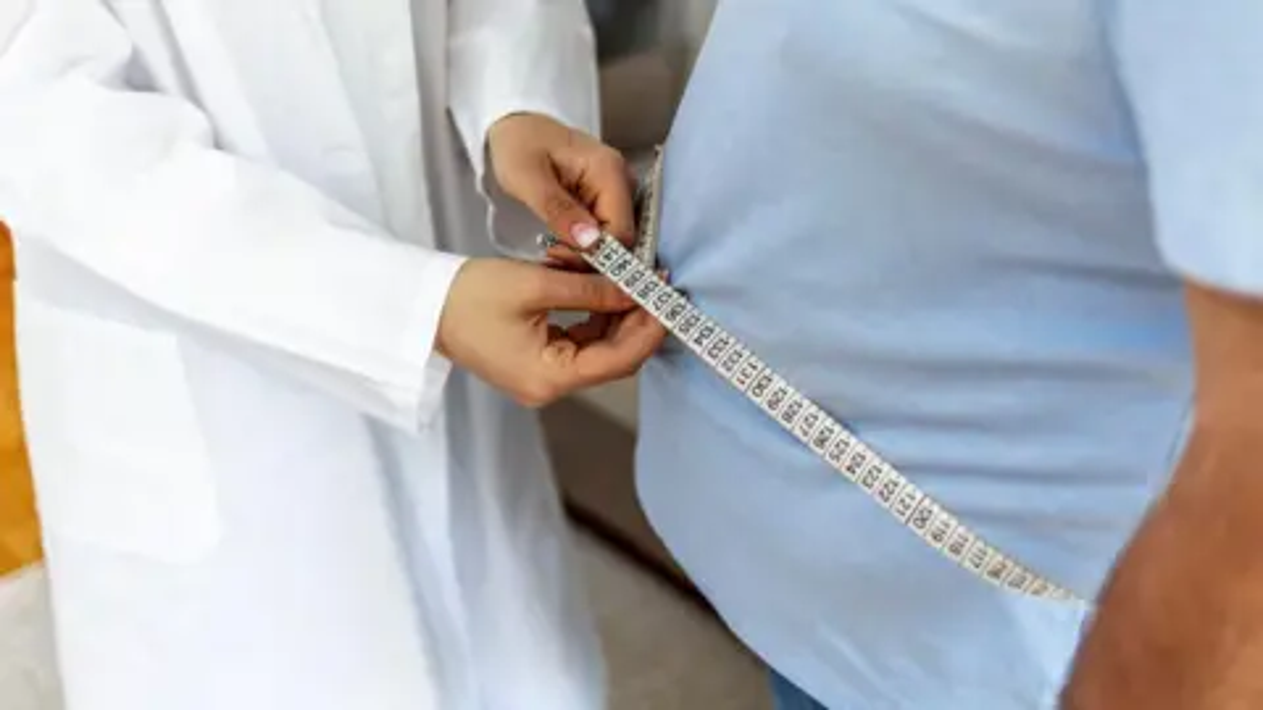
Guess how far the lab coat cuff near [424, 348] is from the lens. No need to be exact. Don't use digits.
five feet

